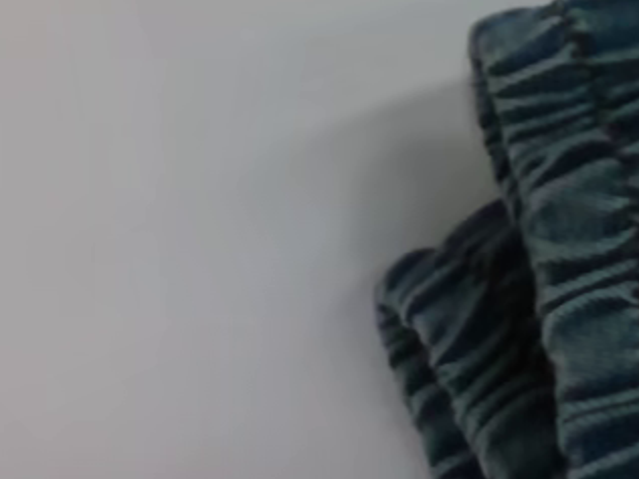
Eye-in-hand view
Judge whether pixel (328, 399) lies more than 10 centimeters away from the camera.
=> Yes.
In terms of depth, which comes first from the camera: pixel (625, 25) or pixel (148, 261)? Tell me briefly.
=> Pixel (625, 25).
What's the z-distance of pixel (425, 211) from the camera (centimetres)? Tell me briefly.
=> The depth is 26.2 centimeters.
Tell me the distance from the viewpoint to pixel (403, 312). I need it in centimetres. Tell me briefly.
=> Pixel (403, 312) sits about 23.4 centimeters away.
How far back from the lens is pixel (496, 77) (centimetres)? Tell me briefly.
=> Somewhere near 22.0 centimeters.
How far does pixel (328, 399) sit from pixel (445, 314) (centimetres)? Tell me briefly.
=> Estimated: 3.6 centimeters.
